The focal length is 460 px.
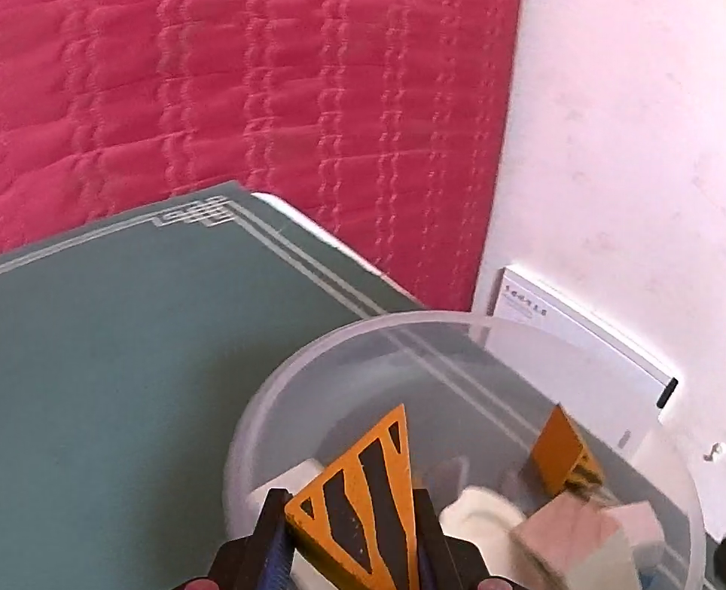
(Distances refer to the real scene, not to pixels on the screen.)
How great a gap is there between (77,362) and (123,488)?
4.33 inches

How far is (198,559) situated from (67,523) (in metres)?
0.069

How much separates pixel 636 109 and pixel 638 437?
2.021 feet

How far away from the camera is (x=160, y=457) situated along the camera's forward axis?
0.673 ft

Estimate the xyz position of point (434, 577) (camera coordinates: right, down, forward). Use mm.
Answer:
(14, 51, 73)

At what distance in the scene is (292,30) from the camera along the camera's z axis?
0.486 m

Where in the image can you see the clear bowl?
(693,576)

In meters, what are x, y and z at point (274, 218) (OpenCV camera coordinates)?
(-0.085, -0.077, 0.447)

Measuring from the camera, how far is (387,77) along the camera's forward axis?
1.954 feet

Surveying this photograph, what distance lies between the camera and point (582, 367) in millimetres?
251

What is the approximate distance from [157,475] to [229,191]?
373 millimetres

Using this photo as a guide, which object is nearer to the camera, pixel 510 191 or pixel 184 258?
pixel 184 258

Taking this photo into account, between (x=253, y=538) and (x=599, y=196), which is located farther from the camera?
(x=599, y=196)

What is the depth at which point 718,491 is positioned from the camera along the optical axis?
602 mm

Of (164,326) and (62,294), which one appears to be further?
(62,294)

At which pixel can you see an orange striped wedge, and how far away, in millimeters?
[365,530], 89 millimeters

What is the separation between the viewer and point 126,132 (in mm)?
429

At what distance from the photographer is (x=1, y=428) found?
0.662 feet

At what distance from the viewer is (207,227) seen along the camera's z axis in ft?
1.392
